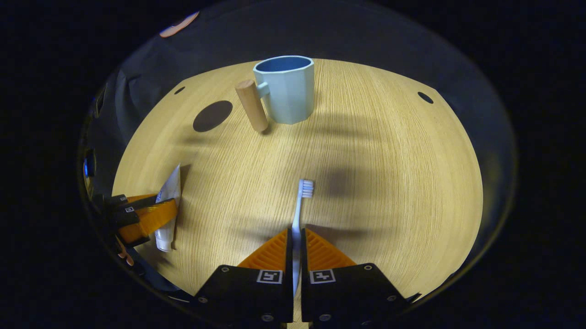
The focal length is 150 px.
Camera-to-toothbrush at (x=297, y=213) range (cm)? Roughly is fine. Answer in a sentence. It's about 16 cm away.
I need to know: is the coaster at (x=213, y=116) over 40 cm from the camera? Answer yes or no. No.
How far away does the toothpaste at (x=171, y=188) sit from the point where this was shot (cm)? Roughly is fine. Answer in a sentence. The toothpaste at (x=171, y=188) sits about 18 cm away.
